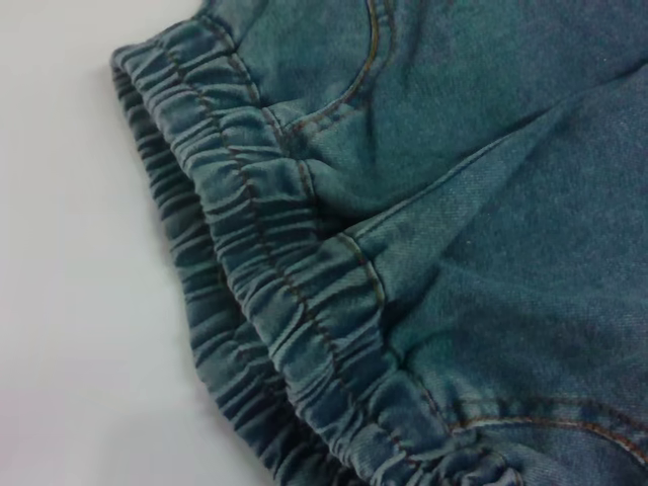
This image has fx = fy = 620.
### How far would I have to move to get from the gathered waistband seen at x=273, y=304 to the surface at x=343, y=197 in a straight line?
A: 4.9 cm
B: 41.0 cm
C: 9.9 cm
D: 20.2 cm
A

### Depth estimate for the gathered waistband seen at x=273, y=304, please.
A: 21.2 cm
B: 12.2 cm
A

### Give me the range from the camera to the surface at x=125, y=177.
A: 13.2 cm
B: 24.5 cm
B

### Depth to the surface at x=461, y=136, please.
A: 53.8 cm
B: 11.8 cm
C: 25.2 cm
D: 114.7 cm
C

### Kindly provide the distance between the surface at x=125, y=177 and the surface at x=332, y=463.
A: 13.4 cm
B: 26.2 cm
A

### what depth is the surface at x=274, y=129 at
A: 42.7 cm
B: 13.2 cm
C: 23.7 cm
C

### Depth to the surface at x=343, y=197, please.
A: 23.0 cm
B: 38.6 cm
A

